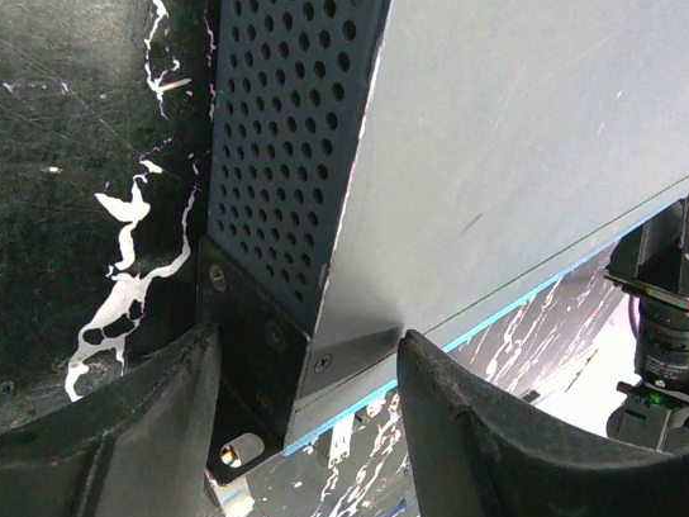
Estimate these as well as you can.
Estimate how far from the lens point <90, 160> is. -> 0.106 m.
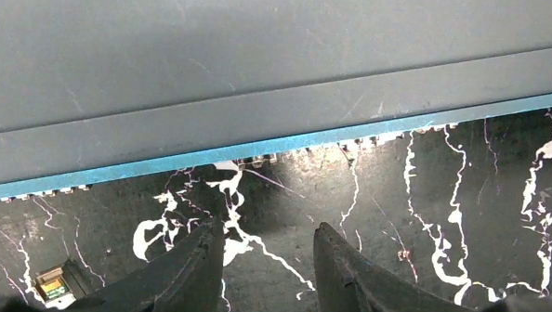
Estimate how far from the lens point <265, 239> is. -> 0.189 m.
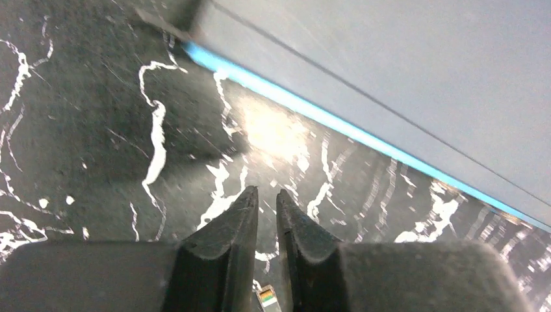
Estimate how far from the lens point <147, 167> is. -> 0.160 m.
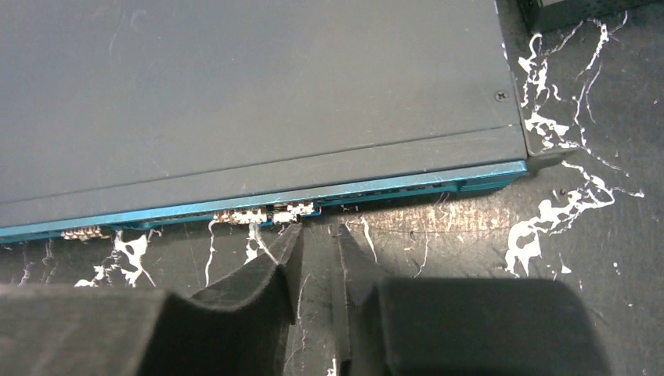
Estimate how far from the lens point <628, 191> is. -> 0.171 m.
